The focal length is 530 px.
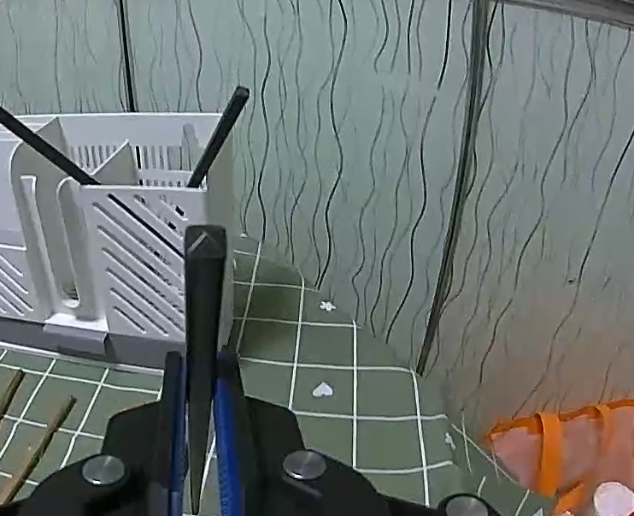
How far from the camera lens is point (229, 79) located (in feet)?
2.058

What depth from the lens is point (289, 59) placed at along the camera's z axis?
1.955 ft

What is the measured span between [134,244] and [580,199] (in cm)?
50.3

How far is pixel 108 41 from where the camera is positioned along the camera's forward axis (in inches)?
24.99

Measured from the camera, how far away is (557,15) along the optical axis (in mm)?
475

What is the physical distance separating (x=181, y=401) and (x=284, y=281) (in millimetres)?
409

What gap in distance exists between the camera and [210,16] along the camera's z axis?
58.8cm

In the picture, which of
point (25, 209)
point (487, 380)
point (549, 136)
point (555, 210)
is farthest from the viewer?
point (487, 380)

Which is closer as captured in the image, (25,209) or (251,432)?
(251,432)

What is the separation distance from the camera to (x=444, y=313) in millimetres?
701

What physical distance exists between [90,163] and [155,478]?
1.144 feet

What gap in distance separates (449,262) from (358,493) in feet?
1.993

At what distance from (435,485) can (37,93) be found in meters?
0.761

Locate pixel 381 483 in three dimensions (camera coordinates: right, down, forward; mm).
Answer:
(48, 147, 324)

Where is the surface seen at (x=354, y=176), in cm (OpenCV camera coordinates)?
(4.8, -10.0, 65.3)

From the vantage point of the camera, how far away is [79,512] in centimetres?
6.5

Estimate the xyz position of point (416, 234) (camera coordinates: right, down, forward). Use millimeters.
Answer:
(129, -29, 667)

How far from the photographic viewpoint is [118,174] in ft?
1.147

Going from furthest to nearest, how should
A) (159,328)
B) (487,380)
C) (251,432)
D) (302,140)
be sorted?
(487,380), (302,140), (159,328), (251,432)

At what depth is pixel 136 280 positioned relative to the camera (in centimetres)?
33.6

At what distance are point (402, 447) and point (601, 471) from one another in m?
0.430

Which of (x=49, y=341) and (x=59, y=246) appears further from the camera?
(x=49, y=341)

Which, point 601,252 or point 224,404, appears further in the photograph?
point 601,252
